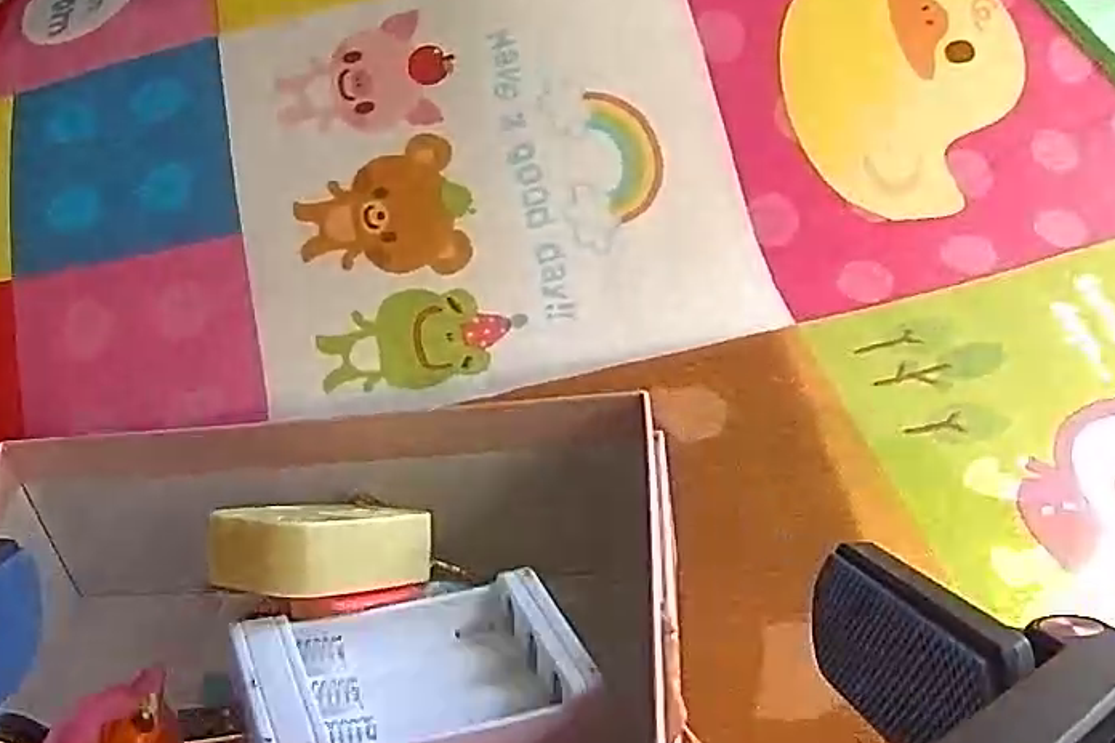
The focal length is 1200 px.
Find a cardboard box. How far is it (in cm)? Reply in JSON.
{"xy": [330, 463], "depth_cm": 33.1}
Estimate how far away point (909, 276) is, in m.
0.442
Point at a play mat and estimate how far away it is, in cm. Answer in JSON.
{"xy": [539, 141], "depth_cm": 48.2}
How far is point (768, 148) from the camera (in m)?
0.477
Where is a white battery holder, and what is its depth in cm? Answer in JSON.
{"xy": [409, 689], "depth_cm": 24.7}
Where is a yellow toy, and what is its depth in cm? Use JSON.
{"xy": [321, 545], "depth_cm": 27.2}
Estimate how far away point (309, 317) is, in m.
0.469
